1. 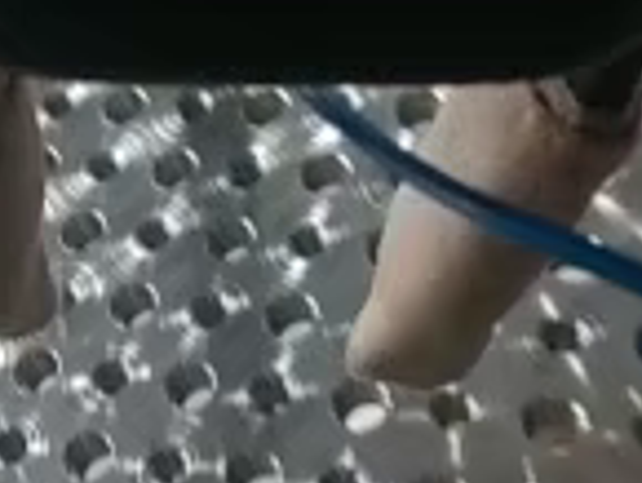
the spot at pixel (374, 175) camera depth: 229 mm.
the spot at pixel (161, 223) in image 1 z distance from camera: 235 mm.
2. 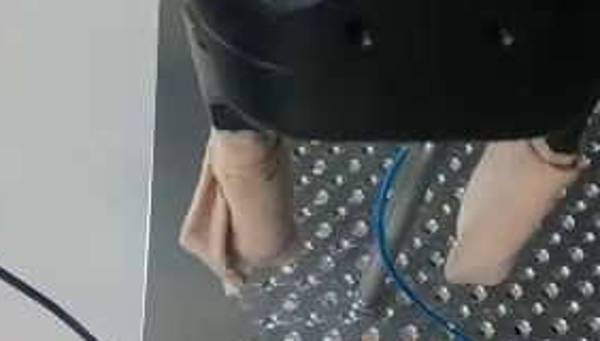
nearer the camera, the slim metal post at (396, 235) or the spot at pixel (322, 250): The slim metal post at (396, 235).
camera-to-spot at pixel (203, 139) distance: 377 mm.
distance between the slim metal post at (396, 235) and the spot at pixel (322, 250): 100 mm.
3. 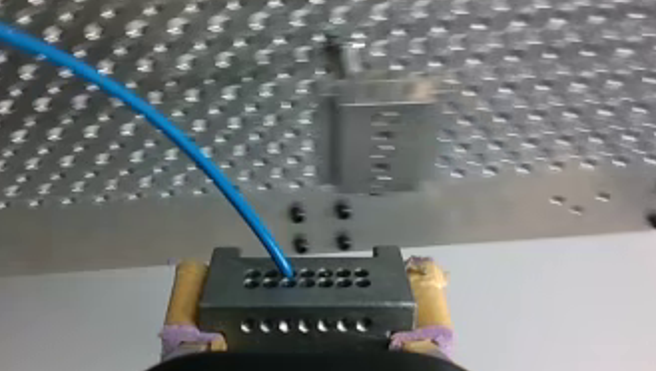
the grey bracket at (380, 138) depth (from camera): 199 mm.
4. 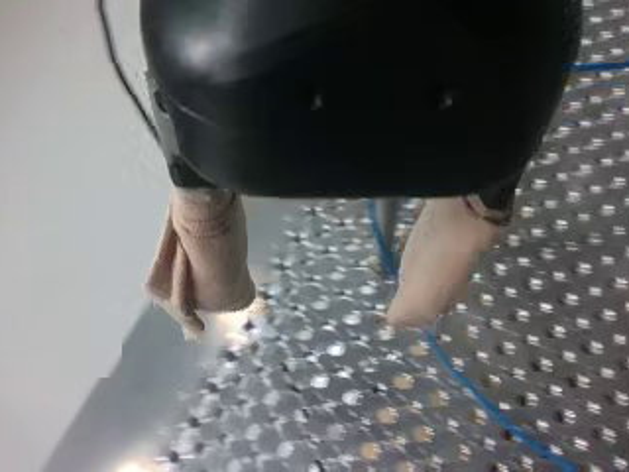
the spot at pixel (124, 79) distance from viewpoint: 410 mm.
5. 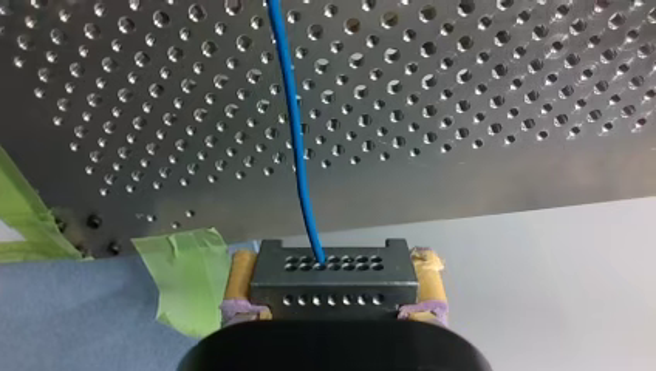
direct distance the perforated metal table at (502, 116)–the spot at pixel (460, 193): 65 mm.
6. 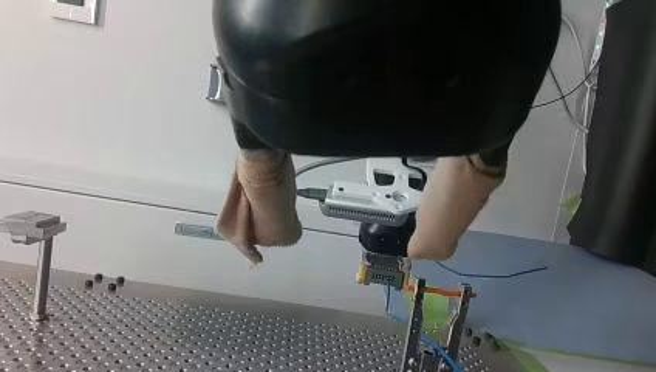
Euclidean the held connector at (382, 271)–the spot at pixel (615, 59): 1060 mm.
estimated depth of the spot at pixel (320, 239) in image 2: 349 mm.
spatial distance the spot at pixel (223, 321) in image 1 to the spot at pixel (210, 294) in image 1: 6 mm.
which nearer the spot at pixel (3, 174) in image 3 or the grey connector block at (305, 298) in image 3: The grey connector block at (305, 298) in image 3.
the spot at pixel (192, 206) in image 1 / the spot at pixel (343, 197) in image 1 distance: 27 mm.
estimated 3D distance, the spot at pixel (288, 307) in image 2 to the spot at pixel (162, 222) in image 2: 82 mm.
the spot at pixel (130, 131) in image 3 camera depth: 330 mm.
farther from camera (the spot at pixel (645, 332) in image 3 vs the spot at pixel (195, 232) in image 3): The spot at pixel (645, 332) in image 3.
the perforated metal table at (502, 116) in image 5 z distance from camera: 288 mm.
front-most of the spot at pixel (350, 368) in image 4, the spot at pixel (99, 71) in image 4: The spot at pixel (350, 368) in image 4.
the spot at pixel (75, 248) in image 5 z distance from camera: 365 mm.
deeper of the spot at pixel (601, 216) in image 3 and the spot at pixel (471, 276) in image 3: The spot at pixel (471, 276) in image 3.
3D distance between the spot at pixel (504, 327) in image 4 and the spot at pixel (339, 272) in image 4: 96 mm.
